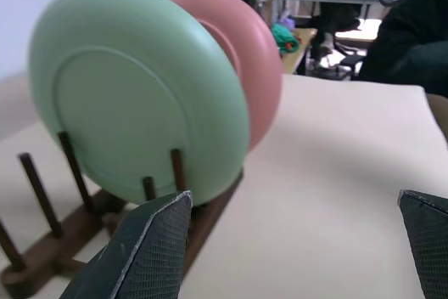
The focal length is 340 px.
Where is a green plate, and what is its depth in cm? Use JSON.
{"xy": [131, 77], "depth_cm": 21.6}
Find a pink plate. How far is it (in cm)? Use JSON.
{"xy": [233, 23], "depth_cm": 29.0}
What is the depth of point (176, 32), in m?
0.20
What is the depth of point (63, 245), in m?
0.27
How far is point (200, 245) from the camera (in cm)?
29.1
